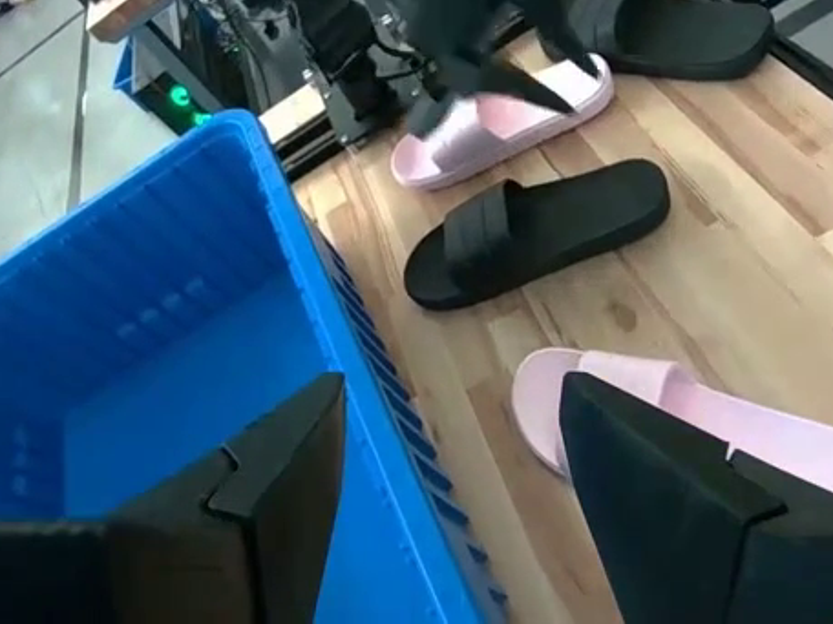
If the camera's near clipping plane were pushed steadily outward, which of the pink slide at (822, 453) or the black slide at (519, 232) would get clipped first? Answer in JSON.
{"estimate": "the pink slide"}
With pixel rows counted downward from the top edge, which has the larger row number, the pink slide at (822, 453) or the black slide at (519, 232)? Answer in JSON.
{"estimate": "the pink slide"}
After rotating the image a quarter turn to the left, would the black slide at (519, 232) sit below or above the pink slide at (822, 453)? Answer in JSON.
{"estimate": "below"}
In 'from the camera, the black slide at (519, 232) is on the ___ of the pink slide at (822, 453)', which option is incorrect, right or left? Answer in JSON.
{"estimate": "right"}
